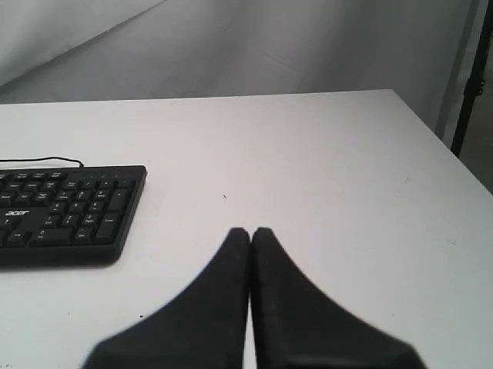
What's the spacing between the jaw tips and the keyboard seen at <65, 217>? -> The distance from the fingertips to the keyboard seen at <65, 217> is 31.3 centimeters.
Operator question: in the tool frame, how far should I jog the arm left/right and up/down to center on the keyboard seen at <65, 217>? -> The alignment correction needed for the keyboard seen at <65, 217> in gripper coordinates is 17.6 centimeters left and 10.2 centimeters down.
